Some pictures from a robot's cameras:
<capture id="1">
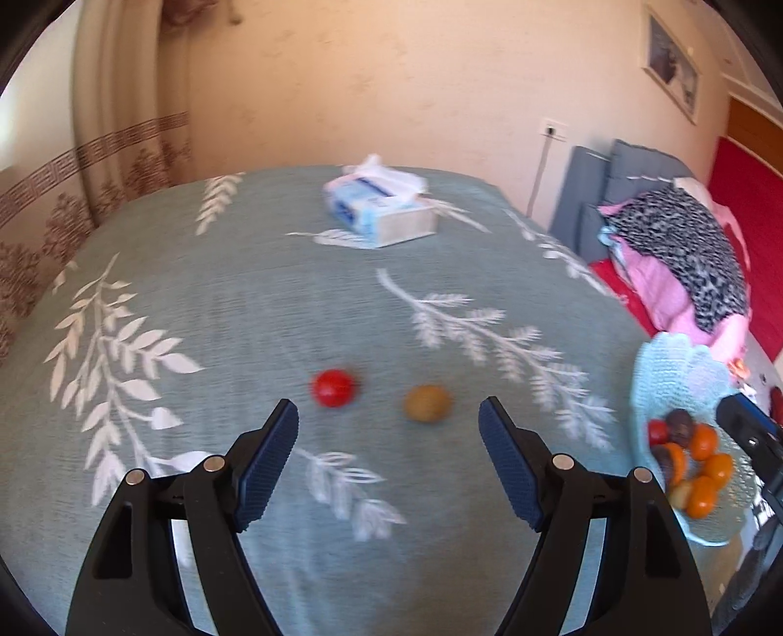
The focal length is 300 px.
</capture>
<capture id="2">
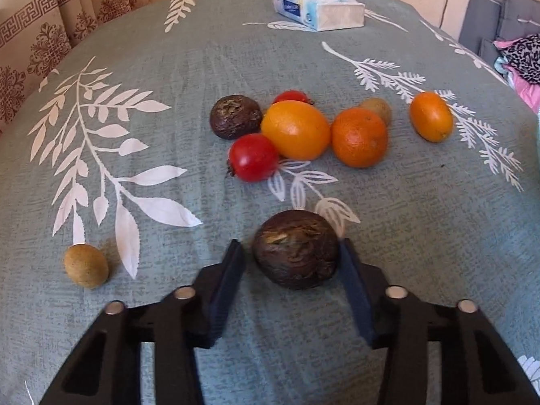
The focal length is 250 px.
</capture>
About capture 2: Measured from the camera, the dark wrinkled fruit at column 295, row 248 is 10.8 cm away.
